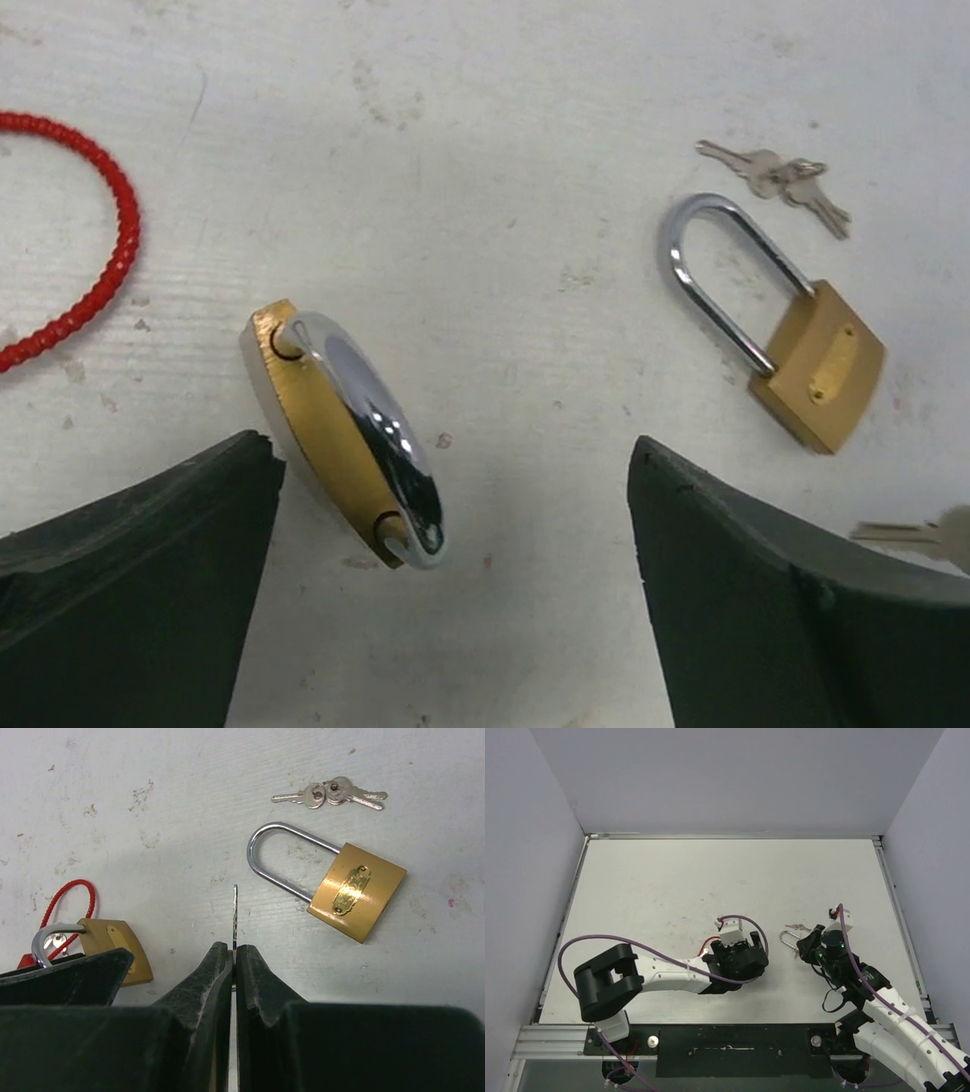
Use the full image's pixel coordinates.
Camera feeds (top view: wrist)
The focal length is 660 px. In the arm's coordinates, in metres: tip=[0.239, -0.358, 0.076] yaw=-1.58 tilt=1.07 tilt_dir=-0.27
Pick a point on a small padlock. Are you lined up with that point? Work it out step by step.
Small padlock: at (347, 440)
Going straight down, the gripper lands at: (372, 447)
Gap right in the picture ≈ -0.020 m
Gap up in the picture ≈ 0.001 m
Picture right, in the arm's axes = (cos(yaw), sin(yaw)) = (cos(-1.58), sin(-1.58)) = (-0.009, -1.000)
Picture up, in the arm's axes = (-sin(yaw), cos(yaw)) = (1.000, -0.009)
Move = gap right · picture right + gap up · picture up = -0.020 · (-0.009, -1.000) + 0.001 · (1.000, -0.009) = (0.001, 0.020) m
Goal = tip + move = (0.239, -0.358) + (0.001, 0.020) = (0.240, -0.338) m
Distance to move = √(0.001² + 0.020²) = 0.02002 m
Lined up (within 0.02 m)? 0.02002 ≥ 0.02, so no
